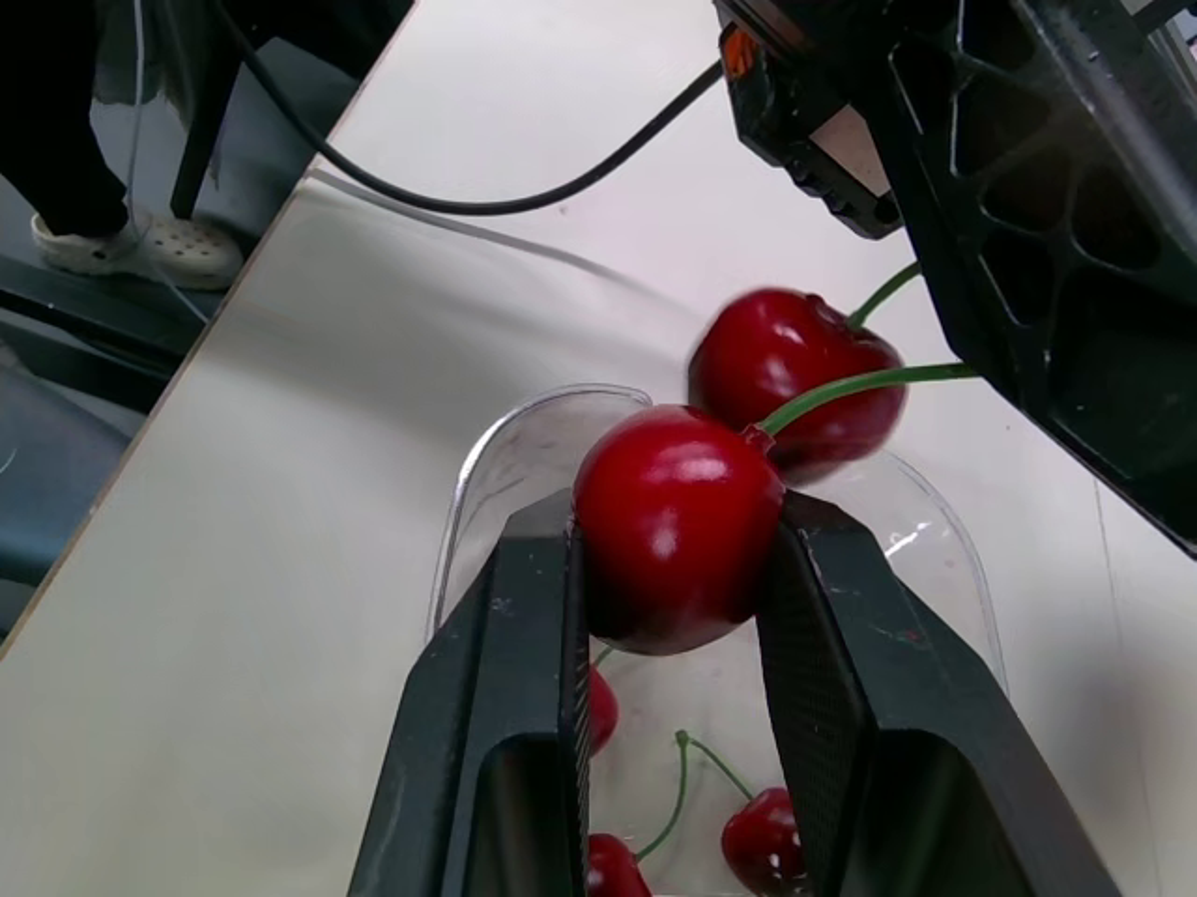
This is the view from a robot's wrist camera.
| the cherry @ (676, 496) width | 2.2 cm |
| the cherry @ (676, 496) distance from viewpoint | 8.0 cm |
